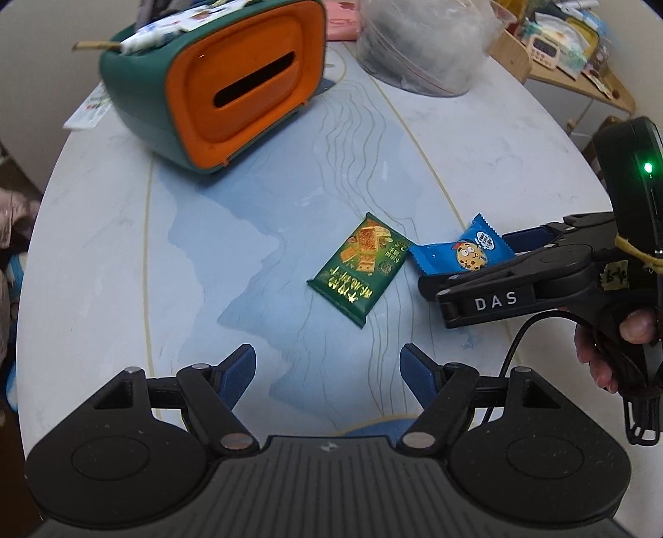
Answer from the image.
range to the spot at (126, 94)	7.3 in
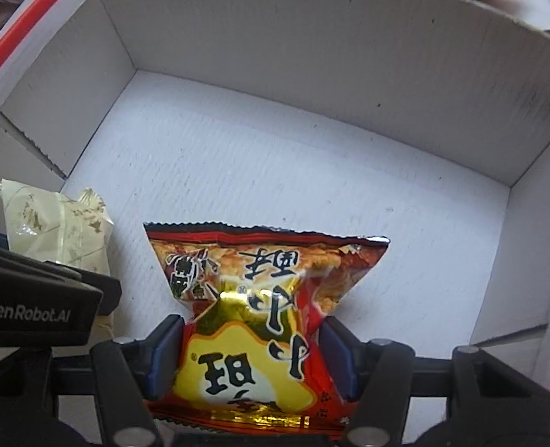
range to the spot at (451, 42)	5.9 in
